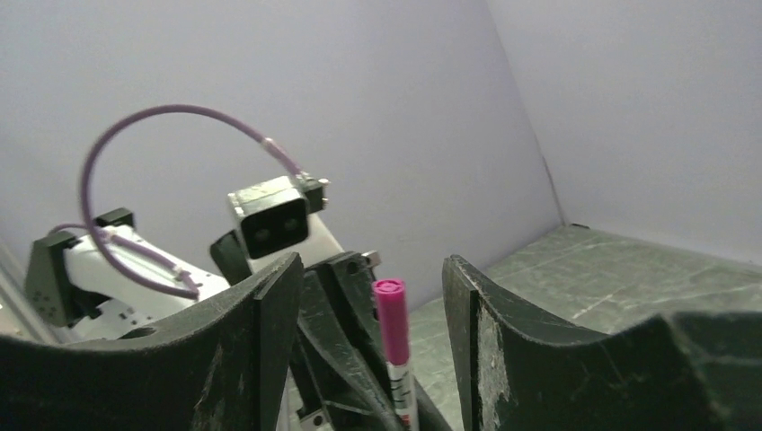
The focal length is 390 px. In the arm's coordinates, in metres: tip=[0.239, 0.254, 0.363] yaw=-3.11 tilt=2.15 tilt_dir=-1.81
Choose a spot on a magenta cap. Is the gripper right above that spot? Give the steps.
Magenta cap: at (387, 287)
Spot straight below the gripper: (390, 301)
Offset right in the picture ≈ 0.001 m
Offset up in the picture ≈ -0.001 m
Picture right, in the arm's axes = (cos(yaw), sin(yaw)) = (cos(-3.11), sin(-3.11)) = (-1.000, -0.032)
Picture up, in the arm's axes = (-sin(yaw), cos(yaw)) = (0.032, -1.000)
Move = offset right × picture right + offset up × picture up = 0.001 × (-1.000, -0.032) + (-0.001) × (0.032, -1.000) = (-0.001, 0.001) m
Goal = tip + move = (0.239, 0.254) + (-0.001, 0.001) = (0.238, 0.255) m
Length of the move = √((-0.001)² + 0.001²) = 0.001 m
Lined up (within 0.02 m)? 0.001 < 0.02, so yes
